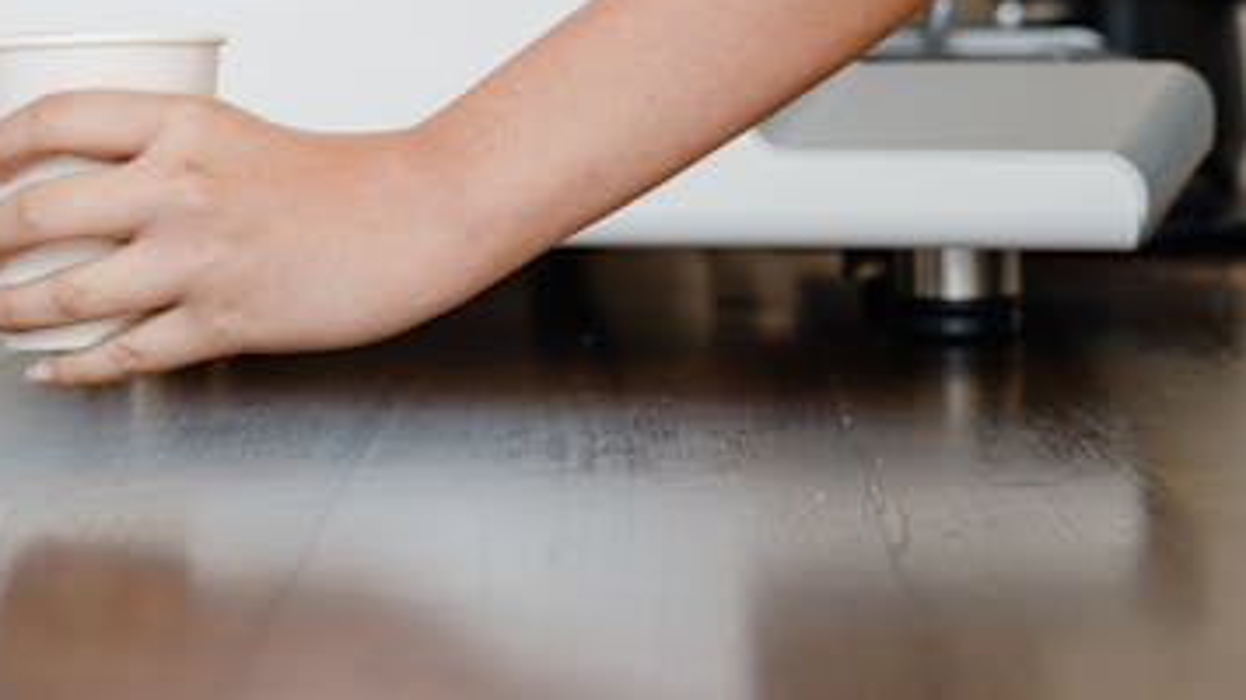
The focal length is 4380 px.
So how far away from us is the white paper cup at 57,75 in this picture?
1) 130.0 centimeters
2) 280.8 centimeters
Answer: 1) 130.0 centimeters
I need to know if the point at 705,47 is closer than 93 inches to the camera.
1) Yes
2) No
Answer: 1) Yes
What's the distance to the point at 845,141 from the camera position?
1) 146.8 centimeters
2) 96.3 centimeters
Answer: 1) 146.8 centimeters
